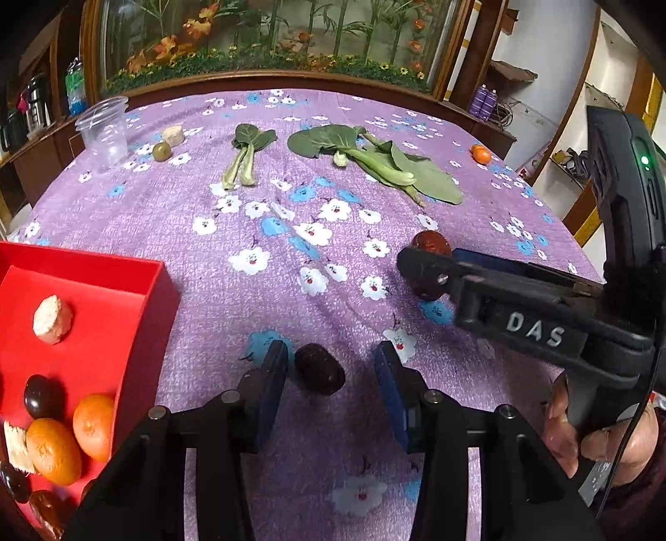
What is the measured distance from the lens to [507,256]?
0.219 meters

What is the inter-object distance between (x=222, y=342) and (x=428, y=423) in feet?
0.346

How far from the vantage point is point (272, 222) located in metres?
0.169

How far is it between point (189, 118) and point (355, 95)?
3.245 feet

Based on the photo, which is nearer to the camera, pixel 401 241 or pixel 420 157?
pixel 401 241

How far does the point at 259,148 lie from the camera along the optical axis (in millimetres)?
252

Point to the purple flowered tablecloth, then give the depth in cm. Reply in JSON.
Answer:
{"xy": [271, 232], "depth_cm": 16.8}

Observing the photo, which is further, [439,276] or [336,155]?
[336,155]

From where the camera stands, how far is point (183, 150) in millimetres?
237

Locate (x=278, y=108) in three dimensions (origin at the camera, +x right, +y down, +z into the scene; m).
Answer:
(-0.095, -0.305, 0.373)

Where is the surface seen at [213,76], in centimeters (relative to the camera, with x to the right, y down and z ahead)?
(-50.8, -87.2, 74.0)

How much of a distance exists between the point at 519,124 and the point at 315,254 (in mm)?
1804

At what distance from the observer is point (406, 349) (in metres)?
0.139

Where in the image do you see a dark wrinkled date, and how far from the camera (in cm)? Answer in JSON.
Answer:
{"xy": [319, 368], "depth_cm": 11.0}

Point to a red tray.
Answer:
(108,291)

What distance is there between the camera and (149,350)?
94mm

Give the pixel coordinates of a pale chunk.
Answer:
(52, 319)

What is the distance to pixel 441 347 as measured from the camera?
14.3 cm

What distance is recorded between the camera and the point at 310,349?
0.116 meters

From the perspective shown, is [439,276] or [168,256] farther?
[168,256]

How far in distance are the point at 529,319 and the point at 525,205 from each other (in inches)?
15.45
